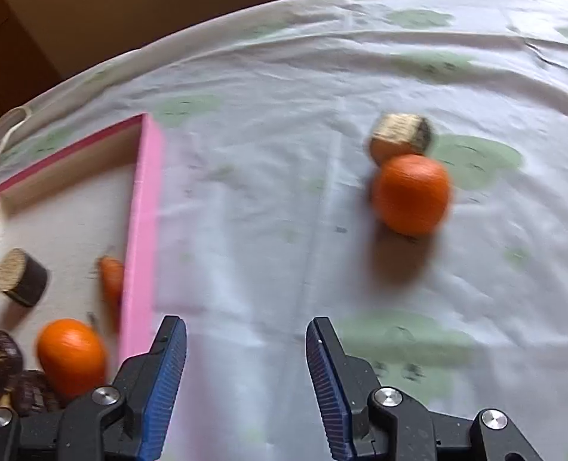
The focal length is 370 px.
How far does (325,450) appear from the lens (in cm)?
12.8

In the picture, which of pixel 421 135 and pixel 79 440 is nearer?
pixel 79 440

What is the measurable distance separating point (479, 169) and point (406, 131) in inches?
2.05

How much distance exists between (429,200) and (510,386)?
90mm

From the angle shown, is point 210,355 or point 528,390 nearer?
point 528,390

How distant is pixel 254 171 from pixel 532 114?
19.7 cm

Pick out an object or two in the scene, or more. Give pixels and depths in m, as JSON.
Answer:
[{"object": "tangerine", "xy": [411, 194], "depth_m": 0.159}, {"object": "small brown chunk", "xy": [399, 135], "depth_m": 0.180}, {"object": "tray", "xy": [143, 230], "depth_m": 0.199}]

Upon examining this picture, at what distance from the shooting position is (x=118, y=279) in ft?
0.595

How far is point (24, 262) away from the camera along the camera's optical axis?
7.92 inches

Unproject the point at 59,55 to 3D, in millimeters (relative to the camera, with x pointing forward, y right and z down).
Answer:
(1340, -1027, -831)

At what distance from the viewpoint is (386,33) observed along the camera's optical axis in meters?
0.285

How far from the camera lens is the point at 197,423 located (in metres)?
0.146

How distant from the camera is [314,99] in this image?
0.263 metres

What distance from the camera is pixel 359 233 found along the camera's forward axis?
0.615 feet

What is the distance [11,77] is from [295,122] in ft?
5.214

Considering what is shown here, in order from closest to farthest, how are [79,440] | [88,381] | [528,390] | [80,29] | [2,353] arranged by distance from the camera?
1. [79,440]
2. [528,390]
3. [88,381]
4. [2,353]
5. [80,29]

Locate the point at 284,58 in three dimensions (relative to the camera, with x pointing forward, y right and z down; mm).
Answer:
(306, 3, -155)

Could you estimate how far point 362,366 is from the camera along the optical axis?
0.093 m
